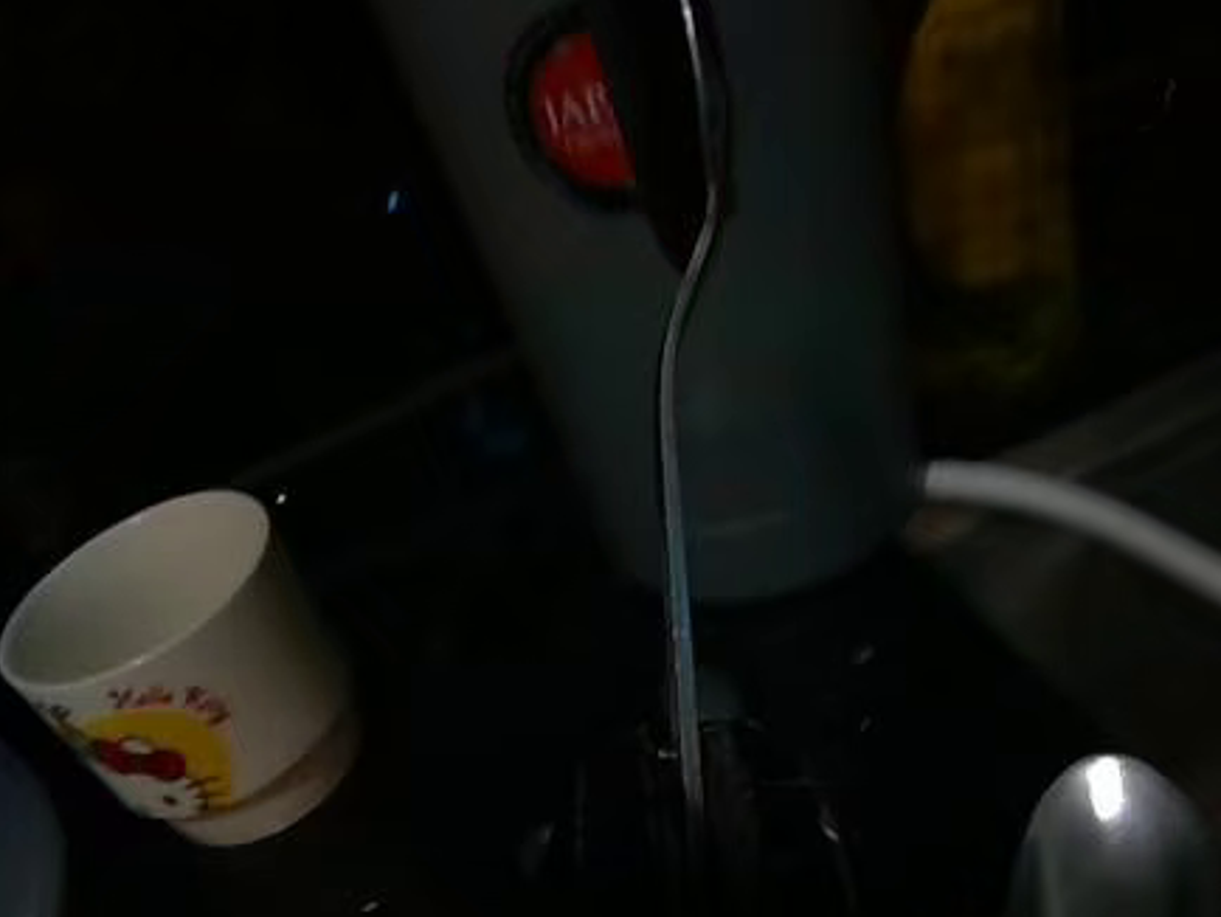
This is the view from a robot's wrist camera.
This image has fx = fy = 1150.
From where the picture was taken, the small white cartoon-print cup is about 29.9 centimeters away.
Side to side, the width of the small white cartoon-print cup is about 7.5 centimeters.
